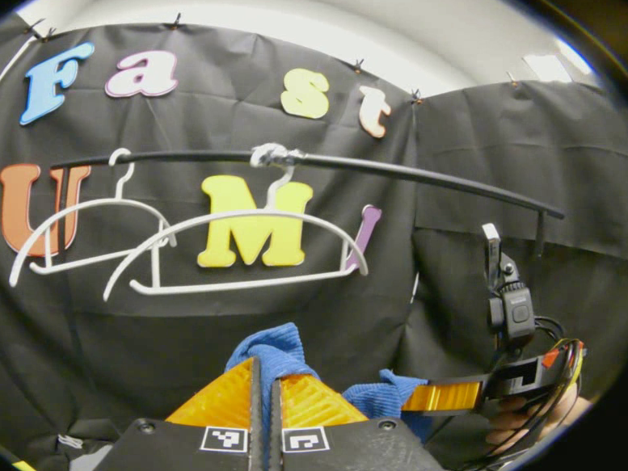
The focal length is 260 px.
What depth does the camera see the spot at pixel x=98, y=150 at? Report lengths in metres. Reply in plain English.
About 0.435 m from the camera.
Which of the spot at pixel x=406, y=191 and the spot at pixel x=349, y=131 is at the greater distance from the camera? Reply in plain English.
The spot at pixel x=406, y=191, I'd say.
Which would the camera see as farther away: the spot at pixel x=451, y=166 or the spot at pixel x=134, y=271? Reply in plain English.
It would be the spot at pixel x=451, y=166.
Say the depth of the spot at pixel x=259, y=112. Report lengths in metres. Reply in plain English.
It's about 0.673 m away.
